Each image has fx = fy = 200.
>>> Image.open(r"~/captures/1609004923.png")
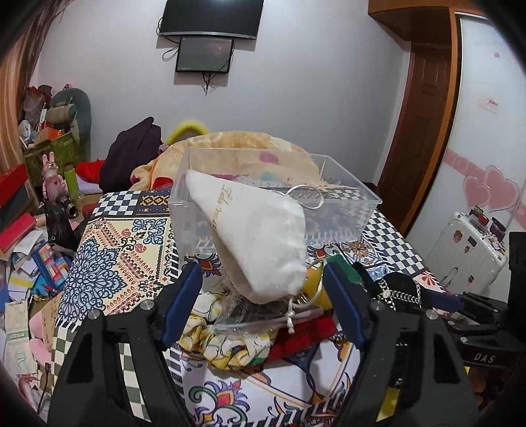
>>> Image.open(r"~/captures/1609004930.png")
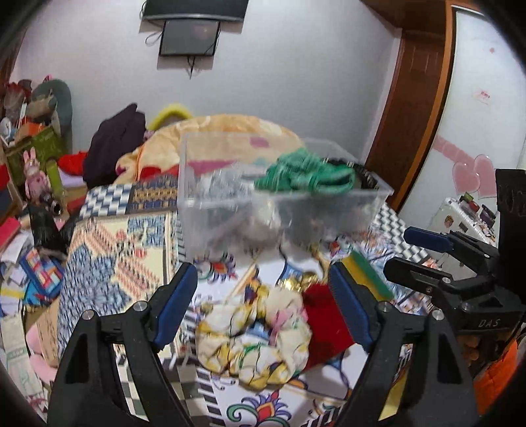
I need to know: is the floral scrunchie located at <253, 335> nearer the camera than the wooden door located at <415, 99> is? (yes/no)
Yes.

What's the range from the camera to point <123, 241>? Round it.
Approximately 0.19 meters.

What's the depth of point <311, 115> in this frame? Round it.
Approximately 1.73 meters.

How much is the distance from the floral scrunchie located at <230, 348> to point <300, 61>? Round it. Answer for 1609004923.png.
Approximately 1.84 meters.

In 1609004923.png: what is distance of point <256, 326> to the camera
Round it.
Approximately 0.13 meters.

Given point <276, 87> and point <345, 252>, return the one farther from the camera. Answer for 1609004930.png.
Point <276, 87>.

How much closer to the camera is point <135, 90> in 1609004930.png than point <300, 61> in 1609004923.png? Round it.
0.26 meters.

